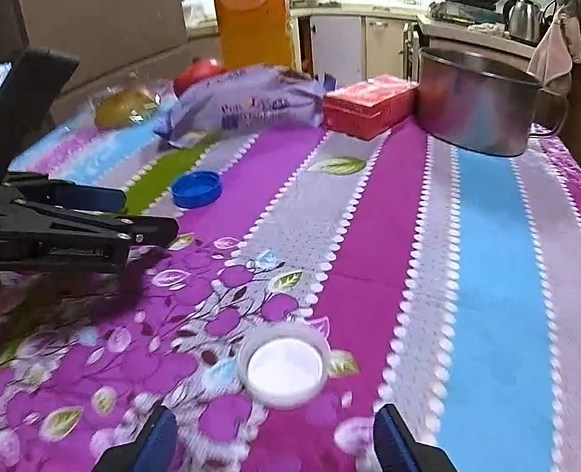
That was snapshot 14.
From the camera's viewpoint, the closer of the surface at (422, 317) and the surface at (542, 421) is the surface at (542, 421).
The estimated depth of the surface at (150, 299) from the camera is 8.1 inches.
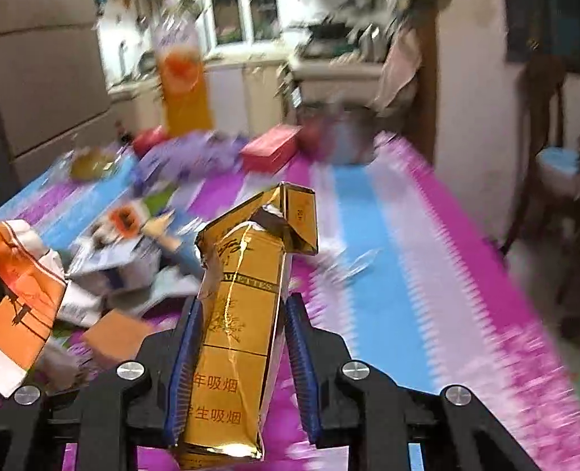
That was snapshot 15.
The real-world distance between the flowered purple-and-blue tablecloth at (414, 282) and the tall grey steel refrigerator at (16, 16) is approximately 43.0 inches.
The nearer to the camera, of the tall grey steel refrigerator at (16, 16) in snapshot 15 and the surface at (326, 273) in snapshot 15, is the surface at (326, 273) in snapshot 15.
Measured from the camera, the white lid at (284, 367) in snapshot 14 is 6.5 inches away.
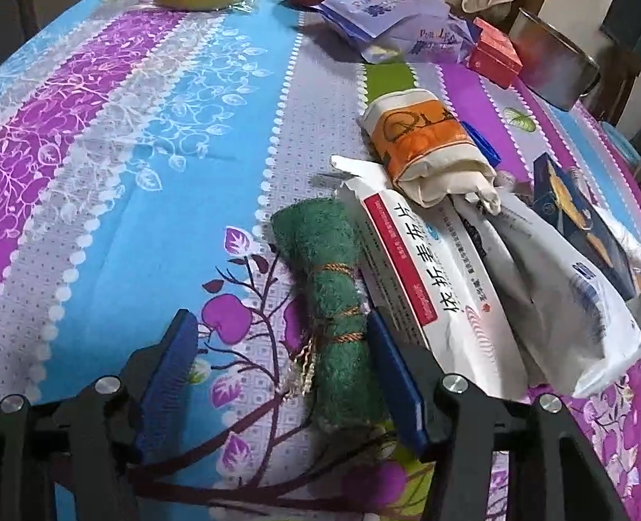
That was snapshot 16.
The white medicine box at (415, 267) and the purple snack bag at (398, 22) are 9.0 inches apart.
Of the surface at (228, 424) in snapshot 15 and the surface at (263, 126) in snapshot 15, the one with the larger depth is the surface at (263, 126) in snapshot 15.
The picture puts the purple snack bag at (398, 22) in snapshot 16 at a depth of 9.3 inches.
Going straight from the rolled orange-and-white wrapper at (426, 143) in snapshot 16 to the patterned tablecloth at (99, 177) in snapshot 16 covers 6.3 inches.
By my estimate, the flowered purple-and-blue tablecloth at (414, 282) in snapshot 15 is 12.4 inches from the camera.
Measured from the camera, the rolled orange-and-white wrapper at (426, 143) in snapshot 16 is 5.9 inches away.
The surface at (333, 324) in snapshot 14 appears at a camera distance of 7.2 inches.
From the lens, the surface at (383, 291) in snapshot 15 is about 12.1 inches away.
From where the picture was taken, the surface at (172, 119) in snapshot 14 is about 14.3 inches away.
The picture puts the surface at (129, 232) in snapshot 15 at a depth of 13.2 inches.
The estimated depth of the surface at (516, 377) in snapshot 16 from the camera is 4.7 inches.
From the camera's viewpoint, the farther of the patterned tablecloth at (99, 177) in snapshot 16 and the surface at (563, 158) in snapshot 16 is the surface at (563, 158) in snapshot 16.
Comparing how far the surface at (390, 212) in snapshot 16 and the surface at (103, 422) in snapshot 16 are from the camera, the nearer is the surface at (103, 422) in snapshot 16.
